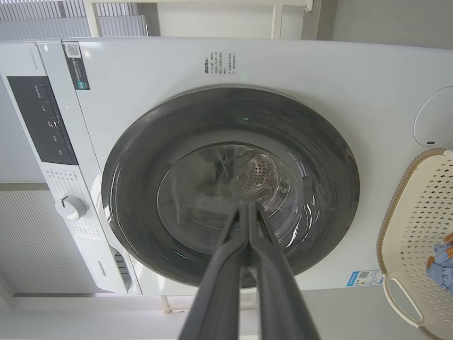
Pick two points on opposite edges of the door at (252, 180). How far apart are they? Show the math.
Actual size ≈ 43.6 cm
Edges: (102, 198), (357, 169)
Size in pixels = √((357 - 102)² + (198 - 169)²) = 257 px
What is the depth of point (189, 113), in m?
0.32
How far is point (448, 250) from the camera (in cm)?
37.6
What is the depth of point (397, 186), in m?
0.44
